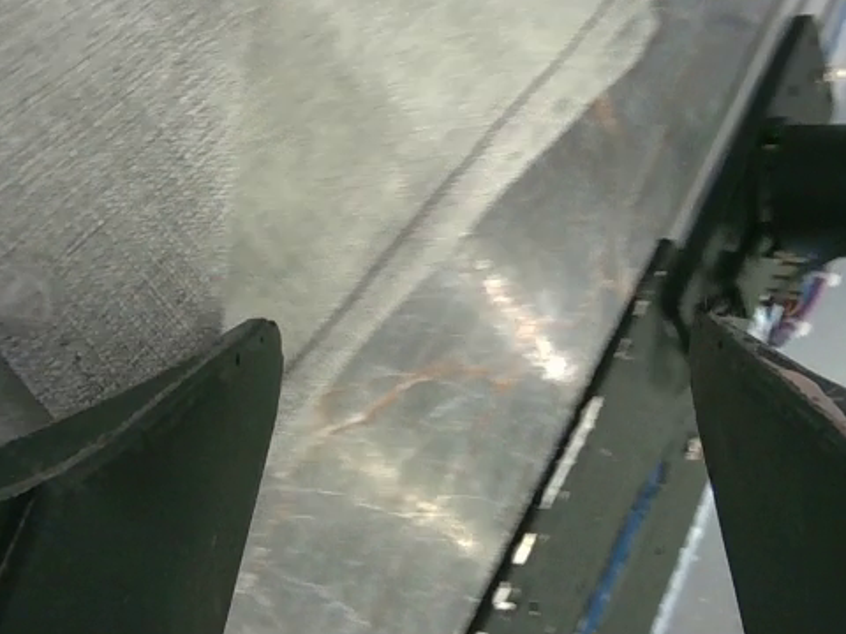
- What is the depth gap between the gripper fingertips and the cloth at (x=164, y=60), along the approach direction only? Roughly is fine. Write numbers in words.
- forty-four millimetres
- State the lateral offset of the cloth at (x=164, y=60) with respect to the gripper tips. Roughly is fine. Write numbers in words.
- sixty-three millimetres left
